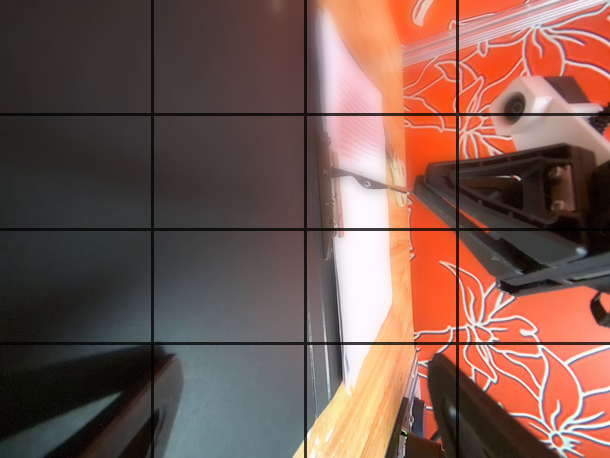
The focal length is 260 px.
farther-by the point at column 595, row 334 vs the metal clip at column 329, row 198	33.2 cm
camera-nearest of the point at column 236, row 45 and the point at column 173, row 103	The point at column 173, row 103
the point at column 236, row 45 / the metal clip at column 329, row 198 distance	12.5 cm
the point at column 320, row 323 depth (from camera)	20.0 cm
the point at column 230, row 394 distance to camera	11.9 cm
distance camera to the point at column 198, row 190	10.5 cm
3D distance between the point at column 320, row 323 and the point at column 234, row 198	12.2 cm
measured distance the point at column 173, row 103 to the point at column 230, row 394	11.9 cm
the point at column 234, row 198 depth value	12.3 cm
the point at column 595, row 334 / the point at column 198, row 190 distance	81.5 cm
